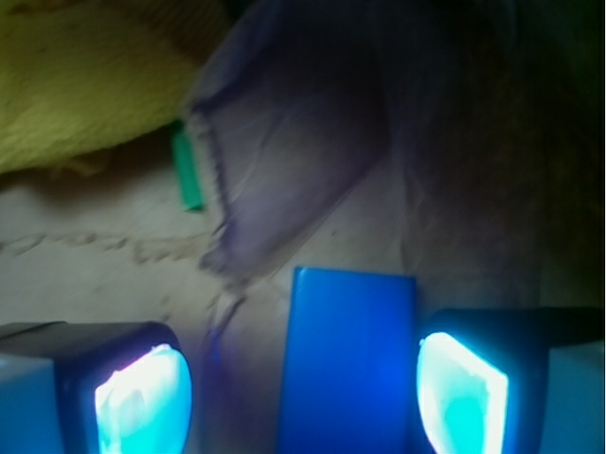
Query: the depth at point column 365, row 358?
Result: 7.4 cm
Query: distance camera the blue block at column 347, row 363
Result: 7.3 cm
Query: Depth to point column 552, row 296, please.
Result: 8.8 cm
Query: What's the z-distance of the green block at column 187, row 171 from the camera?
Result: 8.4 cm
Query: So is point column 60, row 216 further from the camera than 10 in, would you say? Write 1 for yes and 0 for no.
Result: 0
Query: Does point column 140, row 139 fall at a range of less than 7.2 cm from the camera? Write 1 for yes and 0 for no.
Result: 0
